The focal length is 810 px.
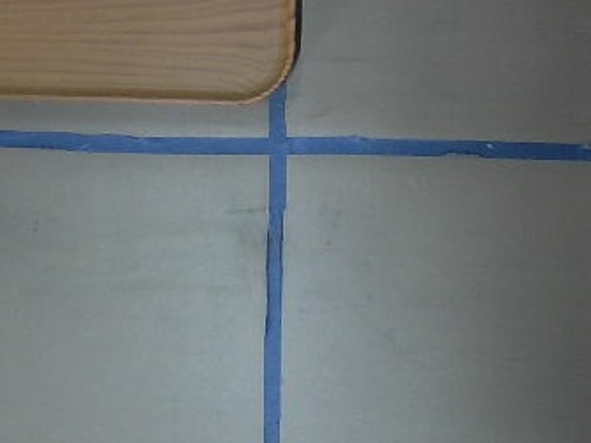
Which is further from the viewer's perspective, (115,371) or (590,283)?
(115,371)

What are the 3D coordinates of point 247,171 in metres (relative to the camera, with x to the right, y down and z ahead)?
(-0.028, -0.030, 0.482)

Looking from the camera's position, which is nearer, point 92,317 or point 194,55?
point 194,55

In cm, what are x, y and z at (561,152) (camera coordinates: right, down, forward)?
(15.3, -4.0, 46.5)

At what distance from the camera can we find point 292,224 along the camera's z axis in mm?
484

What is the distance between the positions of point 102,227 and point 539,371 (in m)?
0.277

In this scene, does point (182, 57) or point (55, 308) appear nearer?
point (182, 57)

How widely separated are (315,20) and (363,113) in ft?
0.194

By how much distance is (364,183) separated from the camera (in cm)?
47.7

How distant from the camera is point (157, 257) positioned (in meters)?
0.494

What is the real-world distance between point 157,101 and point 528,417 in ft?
0.959

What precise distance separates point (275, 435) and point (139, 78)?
23.2 centimetres

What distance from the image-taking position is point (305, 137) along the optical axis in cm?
47.6

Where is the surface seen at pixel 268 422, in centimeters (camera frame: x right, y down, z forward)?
(-1.7, 12.5, 50.3)

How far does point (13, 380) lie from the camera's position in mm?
513

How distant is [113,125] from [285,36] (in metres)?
0.115

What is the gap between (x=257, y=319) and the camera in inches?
19.47

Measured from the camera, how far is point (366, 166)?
0.476 m

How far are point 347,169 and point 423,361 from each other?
0.125 meters

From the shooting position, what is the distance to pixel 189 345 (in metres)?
0.500

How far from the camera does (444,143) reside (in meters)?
0.470
